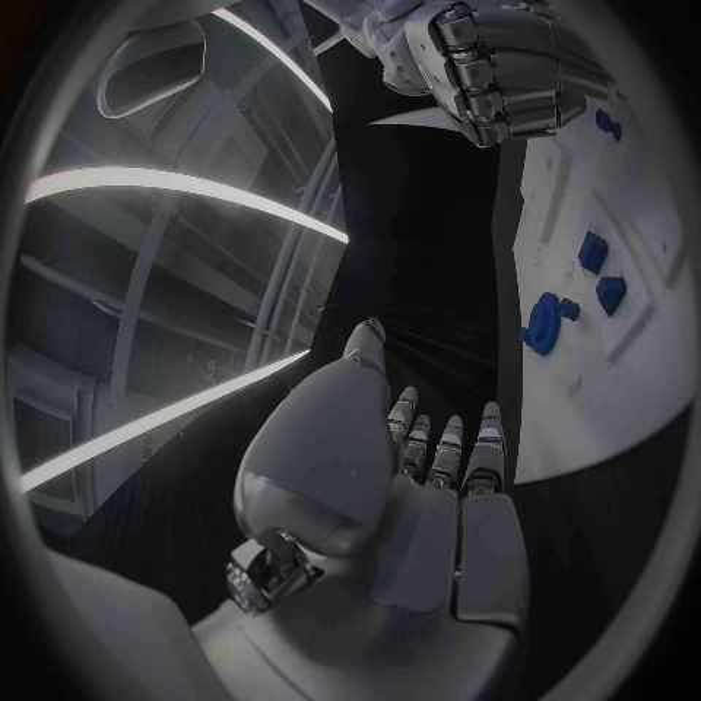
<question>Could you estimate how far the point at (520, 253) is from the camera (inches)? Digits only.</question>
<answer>8.1</answer>
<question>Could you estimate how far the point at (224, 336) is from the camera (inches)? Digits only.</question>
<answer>78.2</answer>
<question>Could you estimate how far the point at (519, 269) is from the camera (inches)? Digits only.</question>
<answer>8.3</answer>
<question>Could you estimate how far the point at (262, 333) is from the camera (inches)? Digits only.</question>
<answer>81.2</answer>
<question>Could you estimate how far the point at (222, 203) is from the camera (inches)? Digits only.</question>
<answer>64.5</answer>
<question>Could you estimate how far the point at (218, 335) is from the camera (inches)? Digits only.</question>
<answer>76.0</answer>
